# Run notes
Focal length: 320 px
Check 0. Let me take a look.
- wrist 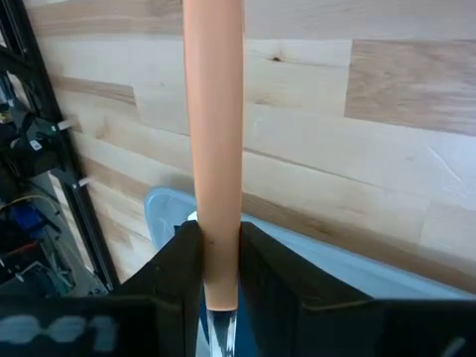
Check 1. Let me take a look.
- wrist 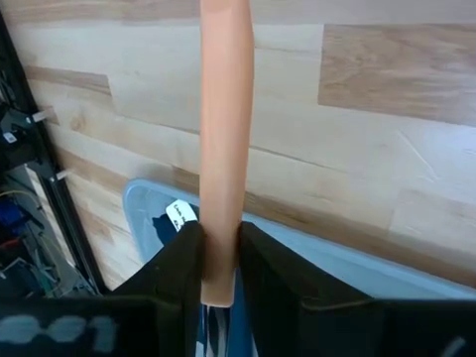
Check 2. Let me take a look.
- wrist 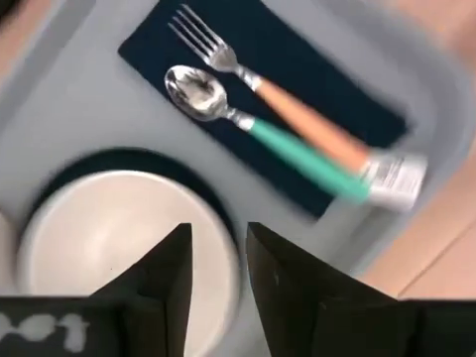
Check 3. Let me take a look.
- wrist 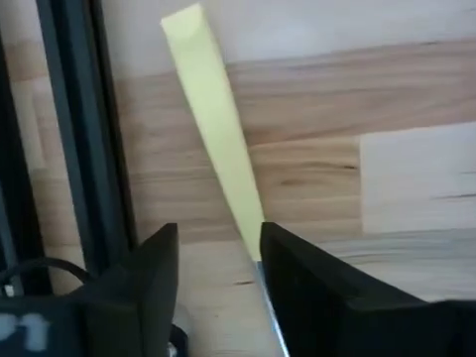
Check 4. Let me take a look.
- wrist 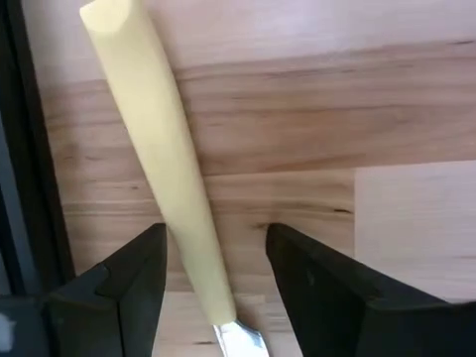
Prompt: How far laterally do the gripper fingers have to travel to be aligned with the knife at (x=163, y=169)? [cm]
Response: Left 2.0 cm

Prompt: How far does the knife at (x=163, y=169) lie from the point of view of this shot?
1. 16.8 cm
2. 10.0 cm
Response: 2

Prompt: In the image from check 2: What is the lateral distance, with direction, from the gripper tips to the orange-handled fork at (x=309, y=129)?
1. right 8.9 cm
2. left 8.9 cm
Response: 1

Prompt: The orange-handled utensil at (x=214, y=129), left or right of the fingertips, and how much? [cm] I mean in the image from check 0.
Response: Left 0.5 cm

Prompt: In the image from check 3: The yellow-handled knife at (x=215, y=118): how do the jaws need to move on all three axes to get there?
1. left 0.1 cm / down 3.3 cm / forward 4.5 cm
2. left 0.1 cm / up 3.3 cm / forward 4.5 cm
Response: 2

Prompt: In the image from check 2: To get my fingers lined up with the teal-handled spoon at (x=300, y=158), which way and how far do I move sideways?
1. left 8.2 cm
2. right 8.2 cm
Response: 2

